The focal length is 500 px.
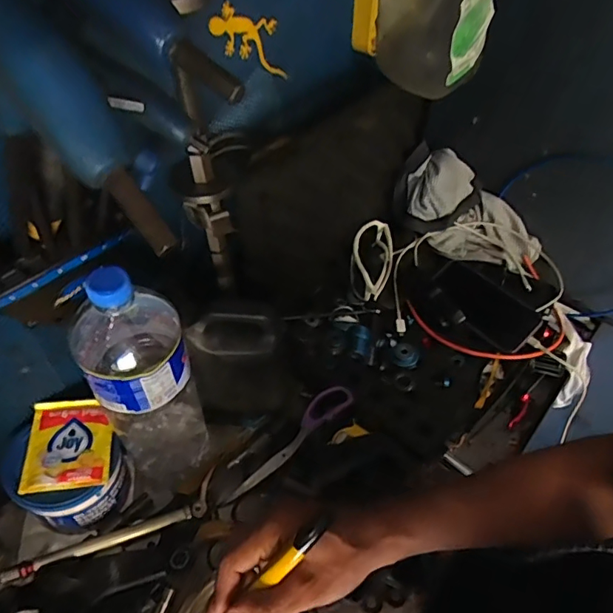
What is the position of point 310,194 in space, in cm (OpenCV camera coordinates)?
(0.6, -13.5, 61.2)

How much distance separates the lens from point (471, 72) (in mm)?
307

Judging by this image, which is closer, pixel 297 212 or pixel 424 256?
pixel 297 212

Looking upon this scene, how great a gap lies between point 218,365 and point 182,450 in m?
0.124

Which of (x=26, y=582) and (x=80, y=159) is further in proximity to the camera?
(x=26, y=582)

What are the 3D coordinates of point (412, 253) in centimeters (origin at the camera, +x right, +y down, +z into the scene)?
(15.7, -7.7, 72.7)

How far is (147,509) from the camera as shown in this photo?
1.839ft

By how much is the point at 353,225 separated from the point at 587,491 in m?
0.451

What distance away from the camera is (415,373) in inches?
24.41

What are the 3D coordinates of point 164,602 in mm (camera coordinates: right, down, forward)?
(-141, 295, 488)

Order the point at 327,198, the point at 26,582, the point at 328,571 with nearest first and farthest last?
the point at 328,571
the point at 26,582
the point at 327,198

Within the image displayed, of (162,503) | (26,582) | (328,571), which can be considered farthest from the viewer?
(162,503)

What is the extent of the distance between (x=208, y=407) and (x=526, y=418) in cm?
41.7

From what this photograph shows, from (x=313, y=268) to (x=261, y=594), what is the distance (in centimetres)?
43.2

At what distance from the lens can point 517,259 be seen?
74.4 cm

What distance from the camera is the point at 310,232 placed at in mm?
649

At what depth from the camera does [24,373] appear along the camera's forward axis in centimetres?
49.7

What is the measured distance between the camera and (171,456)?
584 millimetres

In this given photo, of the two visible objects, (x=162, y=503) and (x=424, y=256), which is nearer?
(x=162, y=503)

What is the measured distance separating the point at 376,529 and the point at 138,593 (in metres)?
0.266

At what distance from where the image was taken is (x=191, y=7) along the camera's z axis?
0.369m

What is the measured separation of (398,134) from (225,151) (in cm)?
27.4

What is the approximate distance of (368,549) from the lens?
14.34 inches
